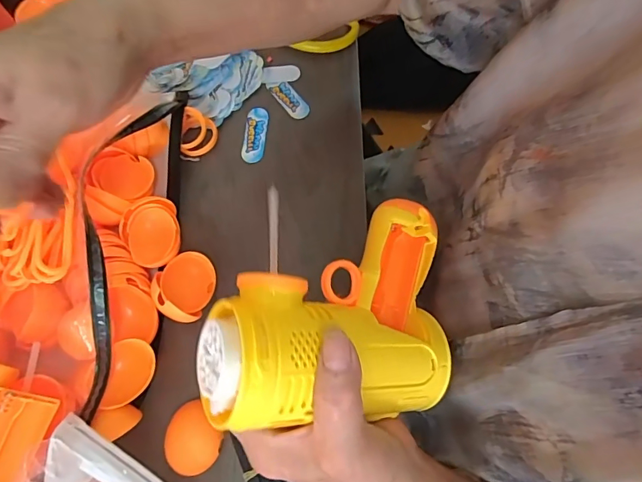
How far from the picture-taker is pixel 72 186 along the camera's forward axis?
27.9 centimetres

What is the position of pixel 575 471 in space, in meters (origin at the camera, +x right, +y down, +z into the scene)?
(0.110, 0.100, 0.189)

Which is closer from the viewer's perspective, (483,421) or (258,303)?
(258,303)

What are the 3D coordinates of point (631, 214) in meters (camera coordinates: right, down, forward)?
(0.129, -0.011, 0.182)

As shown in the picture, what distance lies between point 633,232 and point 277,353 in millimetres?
158

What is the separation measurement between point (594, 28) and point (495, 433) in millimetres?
212

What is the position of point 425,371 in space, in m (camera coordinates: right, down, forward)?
(0.055, 0.069, 0.231)

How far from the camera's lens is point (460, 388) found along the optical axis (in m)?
0.254

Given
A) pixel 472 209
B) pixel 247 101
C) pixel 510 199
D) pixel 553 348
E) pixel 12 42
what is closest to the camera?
pixel 12 42

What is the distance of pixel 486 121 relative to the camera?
282 mm

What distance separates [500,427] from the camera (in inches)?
9.36

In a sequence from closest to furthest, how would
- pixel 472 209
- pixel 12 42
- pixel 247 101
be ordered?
pixel 12 42, pixel 472 209, pixel 247 101

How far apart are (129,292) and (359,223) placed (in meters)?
0.172

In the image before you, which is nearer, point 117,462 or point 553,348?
point 553,348

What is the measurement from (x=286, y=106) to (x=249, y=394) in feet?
0.858

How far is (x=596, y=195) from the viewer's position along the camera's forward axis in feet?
0.621

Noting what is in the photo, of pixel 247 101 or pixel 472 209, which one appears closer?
pixel 472 209

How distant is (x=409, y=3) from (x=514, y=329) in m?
0.208

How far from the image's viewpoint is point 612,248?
18.7 cm

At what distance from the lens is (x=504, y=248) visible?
9.16 inches

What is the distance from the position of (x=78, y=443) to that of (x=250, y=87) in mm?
286

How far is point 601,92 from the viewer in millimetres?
199

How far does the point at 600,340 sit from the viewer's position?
18.3 cm
